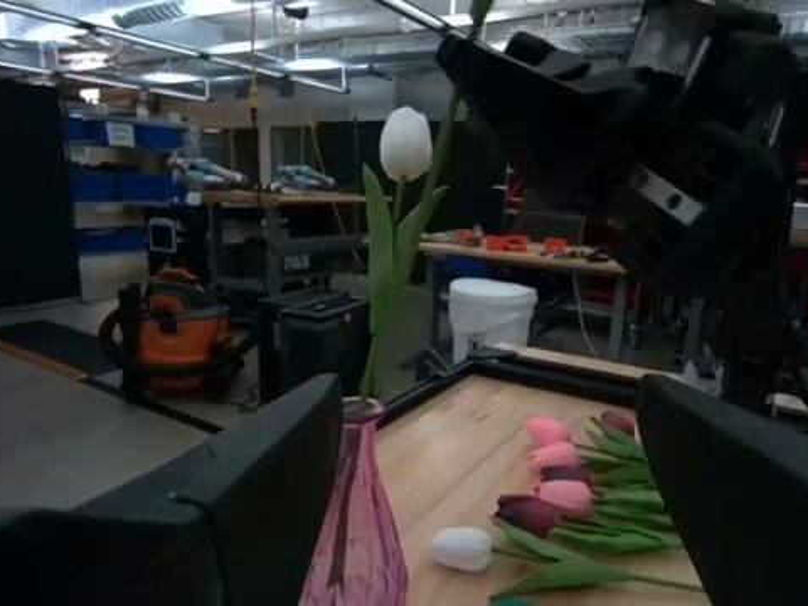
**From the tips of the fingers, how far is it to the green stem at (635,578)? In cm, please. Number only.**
35.7

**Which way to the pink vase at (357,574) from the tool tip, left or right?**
left

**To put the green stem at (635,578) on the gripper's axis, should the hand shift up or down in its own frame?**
down

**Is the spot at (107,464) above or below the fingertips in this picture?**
below

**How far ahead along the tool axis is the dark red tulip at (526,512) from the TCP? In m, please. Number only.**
0.266

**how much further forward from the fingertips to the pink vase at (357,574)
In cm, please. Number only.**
16.1

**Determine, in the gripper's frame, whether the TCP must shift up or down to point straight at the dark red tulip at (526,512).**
down

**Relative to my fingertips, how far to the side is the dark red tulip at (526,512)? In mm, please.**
right by 51

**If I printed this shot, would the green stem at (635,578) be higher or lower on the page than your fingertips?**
lower

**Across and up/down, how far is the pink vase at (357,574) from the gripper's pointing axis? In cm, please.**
left by 6.7, then down by 21.3

